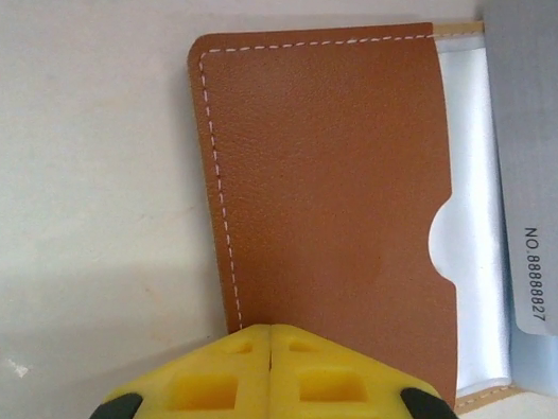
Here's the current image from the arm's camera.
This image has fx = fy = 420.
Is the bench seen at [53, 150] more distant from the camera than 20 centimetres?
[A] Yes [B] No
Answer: [B] No
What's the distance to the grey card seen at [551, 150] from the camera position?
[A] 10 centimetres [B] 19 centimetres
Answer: [A] 10 centimetres
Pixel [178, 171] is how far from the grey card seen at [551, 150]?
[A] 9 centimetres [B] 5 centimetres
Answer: [A] 9 centimetres
